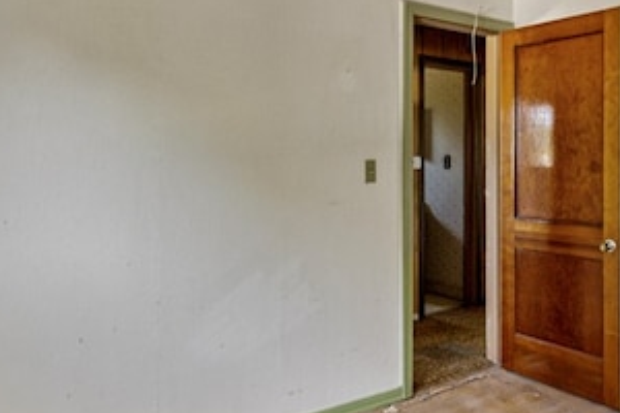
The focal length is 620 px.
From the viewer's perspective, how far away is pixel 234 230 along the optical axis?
2.80m

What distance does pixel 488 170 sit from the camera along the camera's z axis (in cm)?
392

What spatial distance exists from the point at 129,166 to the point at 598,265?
95.1 inches

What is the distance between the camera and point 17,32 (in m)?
2.26

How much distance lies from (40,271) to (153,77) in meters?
0.87

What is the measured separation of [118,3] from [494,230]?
8.57 ft

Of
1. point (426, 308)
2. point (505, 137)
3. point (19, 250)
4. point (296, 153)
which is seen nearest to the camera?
point (19, 250)

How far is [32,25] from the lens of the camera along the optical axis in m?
2.28

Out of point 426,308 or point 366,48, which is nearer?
point 366,48

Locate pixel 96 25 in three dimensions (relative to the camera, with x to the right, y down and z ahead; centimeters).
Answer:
(-83, -71, 240)

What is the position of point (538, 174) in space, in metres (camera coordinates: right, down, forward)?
(1.33, -0.19, 3.50)

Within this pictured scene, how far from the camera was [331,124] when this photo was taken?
307cm

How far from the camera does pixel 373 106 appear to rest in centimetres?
320

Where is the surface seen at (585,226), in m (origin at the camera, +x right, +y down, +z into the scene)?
(1.50, 0.10, 3.27)

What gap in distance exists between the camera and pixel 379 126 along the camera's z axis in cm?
324

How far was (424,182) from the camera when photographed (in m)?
5.84

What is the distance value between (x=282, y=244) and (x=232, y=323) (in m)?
0.42

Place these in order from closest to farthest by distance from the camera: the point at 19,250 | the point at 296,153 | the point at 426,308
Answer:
the point at 19,250 → the point at 296,153 → the point at 426,308

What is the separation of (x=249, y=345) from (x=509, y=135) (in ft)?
6.46

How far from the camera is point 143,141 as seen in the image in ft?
8.34

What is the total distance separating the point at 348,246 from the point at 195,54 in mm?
1227

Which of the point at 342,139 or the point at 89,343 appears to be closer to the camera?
the point at 89,343

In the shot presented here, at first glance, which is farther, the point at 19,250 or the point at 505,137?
the point at 505,137
